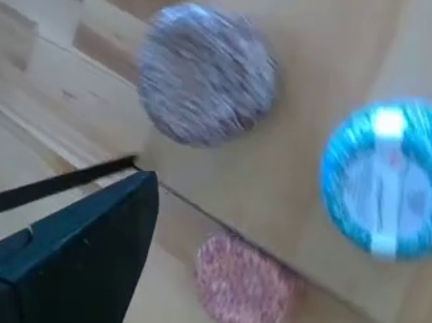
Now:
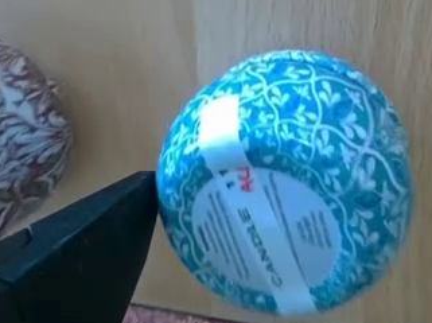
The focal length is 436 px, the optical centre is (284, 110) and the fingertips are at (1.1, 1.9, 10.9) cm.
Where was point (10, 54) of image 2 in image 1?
[269, 44]
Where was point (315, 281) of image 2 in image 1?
[403, 235]
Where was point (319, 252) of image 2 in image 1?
[414, 217]
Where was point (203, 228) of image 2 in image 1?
[353, 179]
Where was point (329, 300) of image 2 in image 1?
[405, 252]
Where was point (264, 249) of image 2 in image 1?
[381, 204]
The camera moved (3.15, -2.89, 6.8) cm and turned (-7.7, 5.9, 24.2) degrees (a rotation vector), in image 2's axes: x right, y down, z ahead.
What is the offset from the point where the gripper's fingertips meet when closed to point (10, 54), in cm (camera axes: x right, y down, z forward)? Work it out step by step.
In image 1: (269, 44)
Lens distortion: small
Corrected for the turn = (269, 44) rotated by (7.7, -5.9, -24.2) degrees = (184, 5)
Parallax in x = 184 − 10 = 174 px
Pixels from centre = 184 − 284 = -100 px
Depth = (focal length × move right − pixels from centre × move ahead) ÷ parallax = (436 × 3.15 − (-100) × 6.8) ÷ 174 = (1373.4 − (-680)) ÷ 174 = 2053.4 ÷ 174 = 11.8 cm
Right of the camera = (x − centre x) × depth ÷ focal length = (10 − 284) × 11.8 ÷ 436 = -7.4 cm
Down from the camera = (y − centre y) × depth ÷ focal length = (54 − 110) × 11.8 ÷ 436 = -1.5 cm
From the fingertips = (right, down, depth) − fingertips = (-7.4, -1.5, 11.8) − (1.1, 1.9, 10.9) = (-8.5, -3.4, 0.9) cm
Between the fingers? no
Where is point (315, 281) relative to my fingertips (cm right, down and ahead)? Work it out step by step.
In image 1: (403, 235)
Lens distortion: small
Corrected for the turn = (403, 235) rotated by (7.7, -5.9, -24.2) degrees = (382, 126)
Parallax in y = 126 − 281 = -155 px
Pixels from centre = 126 − 110 = 16 px
Depth = (focal length × move down − pixels from centre × move ahead) ÷ parallax = (436 × (-2.89) − 16 × 6.8) ÷ (-155) = (-1260.04 − 108.8) ÷ (-155) = -1368.84 ÷ (-155) = 8.8 cm
Right of the camera = (x − centre x) × depth ÷ focal length = (315 − 284) × 8.8 ÷ 436 = 0.6 cm
Down from the camera = (y − centre y) × depth ÷ focal length = (281 − 110) × 8.8 ÷ 436 = 3.5 cm
From the fingertips = (right, down, depth) − fingertips = (0.6, 3.5, 8.8) − (1.1, 1.9, 10.9) = (-0.5, 1.6, -2.1) cm
Between the fingers? maybe
